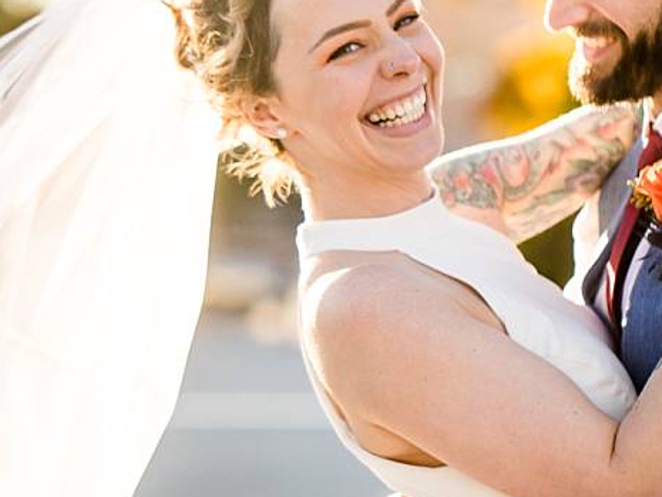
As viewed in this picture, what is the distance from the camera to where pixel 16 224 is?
13.0 ft

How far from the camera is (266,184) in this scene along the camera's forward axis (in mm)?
3655

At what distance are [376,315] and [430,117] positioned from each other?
1.49ft

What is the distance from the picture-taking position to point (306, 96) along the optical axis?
11.0ft

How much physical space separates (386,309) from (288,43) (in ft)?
1.69

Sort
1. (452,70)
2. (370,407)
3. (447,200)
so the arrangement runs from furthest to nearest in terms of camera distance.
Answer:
(452,70), (447,200), (370,407)

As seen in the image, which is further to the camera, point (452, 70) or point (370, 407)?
point (452, 70)

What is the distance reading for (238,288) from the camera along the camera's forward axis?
38853 millimetres

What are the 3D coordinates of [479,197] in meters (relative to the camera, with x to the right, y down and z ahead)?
(0.26, -0.09, 3.97)

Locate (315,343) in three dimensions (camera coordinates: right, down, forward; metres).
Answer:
(-0.02, 0.13, 3.17)

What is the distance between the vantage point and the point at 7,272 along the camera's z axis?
3965 millimetres

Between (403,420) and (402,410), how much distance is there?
16 millimetres

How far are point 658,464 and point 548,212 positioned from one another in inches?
44.6

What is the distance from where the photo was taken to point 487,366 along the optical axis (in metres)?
3.00

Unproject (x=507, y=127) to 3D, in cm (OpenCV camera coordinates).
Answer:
(236, -162, 3000)

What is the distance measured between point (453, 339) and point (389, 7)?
1.98 ft

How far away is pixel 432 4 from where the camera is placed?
2375 inches

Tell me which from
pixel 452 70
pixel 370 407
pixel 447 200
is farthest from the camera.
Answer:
pixel 452 70

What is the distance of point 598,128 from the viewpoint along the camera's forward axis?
12.9 ft

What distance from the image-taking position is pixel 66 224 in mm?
3955

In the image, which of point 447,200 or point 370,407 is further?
point 447,200

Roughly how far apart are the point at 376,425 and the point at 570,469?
1.02 ft
